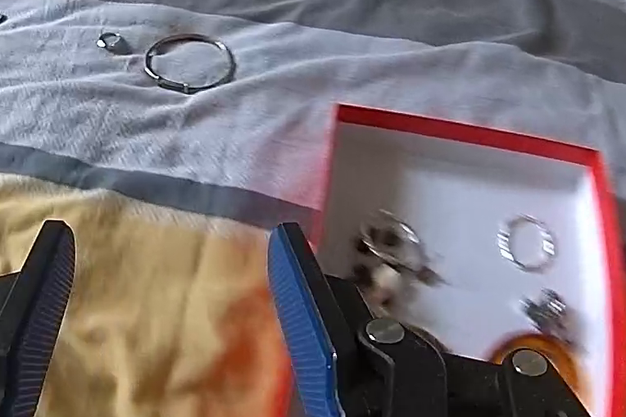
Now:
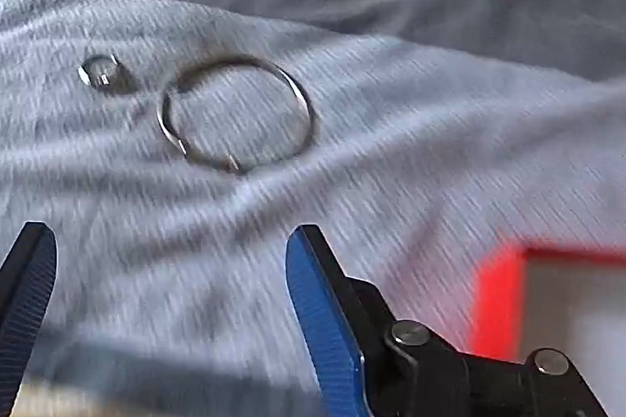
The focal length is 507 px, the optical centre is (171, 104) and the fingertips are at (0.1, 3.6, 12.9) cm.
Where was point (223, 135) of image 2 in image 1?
[181, 74]
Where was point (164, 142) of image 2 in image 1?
[146, 76]
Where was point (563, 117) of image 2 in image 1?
[397, 62]
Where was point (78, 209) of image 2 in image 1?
[98, 105]
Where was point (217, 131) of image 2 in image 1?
[178, 72]
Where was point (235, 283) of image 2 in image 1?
[184, 141]
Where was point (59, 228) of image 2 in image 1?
[87, 115]
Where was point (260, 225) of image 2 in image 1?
[198, 112]
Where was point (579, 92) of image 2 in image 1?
[416, 50]
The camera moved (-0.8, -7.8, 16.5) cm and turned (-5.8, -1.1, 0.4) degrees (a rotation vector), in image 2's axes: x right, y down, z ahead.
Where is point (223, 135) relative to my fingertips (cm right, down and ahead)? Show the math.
Match in image 1: (181, 74)
Lens distortion: small
Corrected for the turn = (181, 74) rotated by (5.8, 1.1, -0.4) degrees = (191, 22)
Disparity in y = 22 - 135 = -113 px
Pixels from centre = 22 - 104 = -82 px
Depth = (focal length * move down - pixels from centre * move ahead) / disparity = (507 * (-7.8) - (-82) * 16.5) / (-113) = (-3954.6 - (-1353)) / (-113) = -2601.6 / (-113) = 23.0 cm
Right of the camera = (x - centre x) * depth / focal length = (223 - 171) * 23.0 / 507 = 2.4 cm
Down from the camera = (y - centre y) * depth / focal length = (135 - 104) * 23.0 / 507 = 1.4 cm
Offset = (right, down, depth) - fingertips = (2.4, 1.4, 23.0) - (0.1, 3.6, 12.9) = (2.3, -2.2, 10.1) cm
Between the fingers? no
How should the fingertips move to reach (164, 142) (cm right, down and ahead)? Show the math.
Match in image 1: (146, 76)
Lens distortion: small
Corrected for the turn = (146, 76) rotated by (5.8, 1.1, -0.4) degrees = (155, 24)
Disparity in y = 24 - 142 = -118 px
Pixels from centre = 24 - 104 = -80 px
Depth = (focal length * move down - pixels from centre * move ahead) / disparity = (507 * (-7.8) - (-80) * 16.5) / (-118) = (-3954.6 - (-1320)) / (-118) = -2634.6 / (-118) = 22.3 cm
Right of the camera = (x - centre x) * depth / focal length = (164 - 171) * 22.3 / 507 = -0.3 cm
Down from the camera = (y - centre y) * depth / focal length = (142 - 104) * 22.3 / 507 = 1.7 cm
Offset = (right, down, depth) - fingertips = (-0.3, 1.7, 22.3) - (0.1, 3.6, 12.9) = (-0.4, -1.9, 9.4) cm
Between the fingers? no
